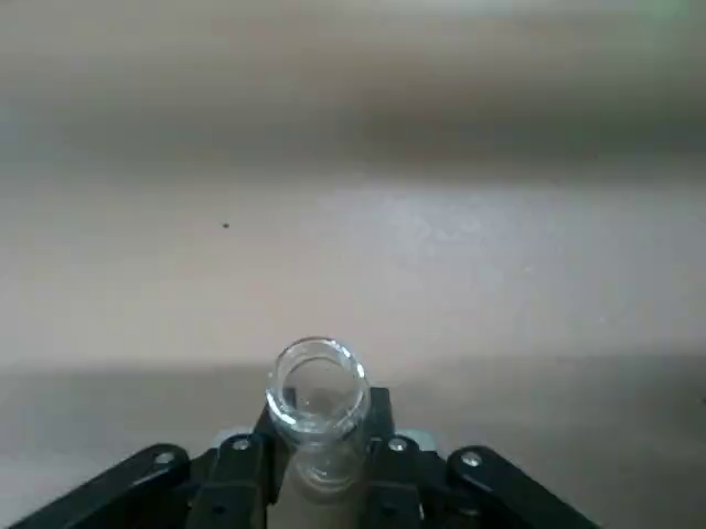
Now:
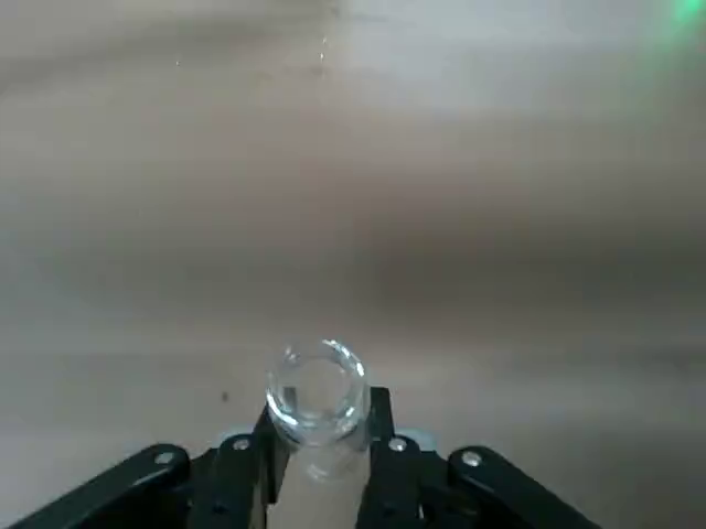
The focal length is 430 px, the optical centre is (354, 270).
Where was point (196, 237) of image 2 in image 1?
[199, 105]
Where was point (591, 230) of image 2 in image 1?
[587, 100]
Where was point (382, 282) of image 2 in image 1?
[378, 139]
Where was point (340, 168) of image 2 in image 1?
[338, 51]
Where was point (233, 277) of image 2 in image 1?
[234, 134]
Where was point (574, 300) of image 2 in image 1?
[567, 153]
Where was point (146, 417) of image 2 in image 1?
[151, 240]
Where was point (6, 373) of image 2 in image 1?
[20, 206]
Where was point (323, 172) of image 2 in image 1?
[322, 55]
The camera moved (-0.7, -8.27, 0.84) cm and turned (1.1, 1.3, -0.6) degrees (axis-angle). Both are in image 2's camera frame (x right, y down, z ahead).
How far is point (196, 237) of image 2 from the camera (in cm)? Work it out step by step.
Match in image 1: (199, 105)
Lens distortion: small
Without the rotation = (199, 105) rotated by (-1.1, -1.3, 0.6) degrees = (191, 111)
Disparity in y = 111 - 237 = -126 px
Pixels from centre = 111 - 270 = -159 px
Depth = (focal length * move down - pixels from centre * move ahead) / disparity = (430 * (-8.27) - (-159) * 0.84) / (-126) = (-3556.1 - (-133.56)) / (-126) = -3422.54 / (-126) = 27.2 cm
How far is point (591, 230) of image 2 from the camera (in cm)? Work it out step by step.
Match in image 1: (587, 100)
Lens distortion: small
Without the rotation = (587, 100) rotated by (-1.1, -1.3, 0.6) degrees = (575, 114)
Disparity in y = 114 - 230 = -116 px
Pixels from centre = 114 - 270 = -156 px
Depth = (focal length * move down - pixels from centre * move ahead) / disparity = (430 * (-8.27) - (-156) * 0.84) / (-116) = (-3556.1 - (-131.04)) / (-116) = -3425.06 / (-116) = 29.5 cm
